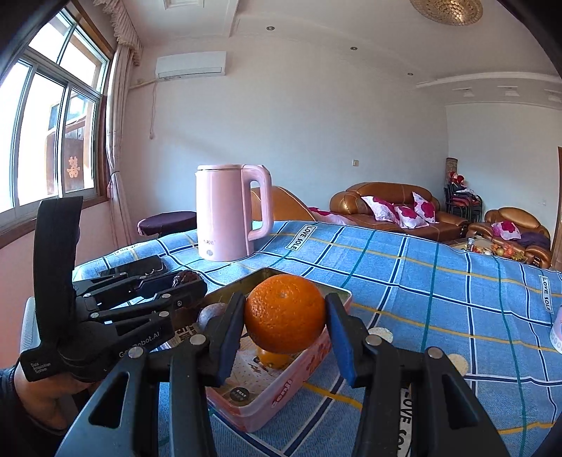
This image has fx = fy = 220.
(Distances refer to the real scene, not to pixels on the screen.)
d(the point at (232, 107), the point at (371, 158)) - 6.5 ft
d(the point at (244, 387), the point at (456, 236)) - 11.0 ft
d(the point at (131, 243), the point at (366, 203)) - 8.6 ft
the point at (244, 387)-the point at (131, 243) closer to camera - the point at (244, 387)
